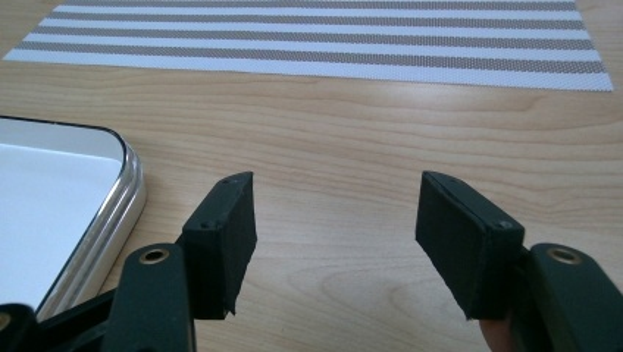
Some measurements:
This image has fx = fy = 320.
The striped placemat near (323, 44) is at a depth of 234 mm.
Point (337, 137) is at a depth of 187 mm.
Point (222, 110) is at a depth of 209 mm.
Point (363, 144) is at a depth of 181 mm.
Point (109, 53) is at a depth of 259 mm.
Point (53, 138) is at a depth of 188 mm.
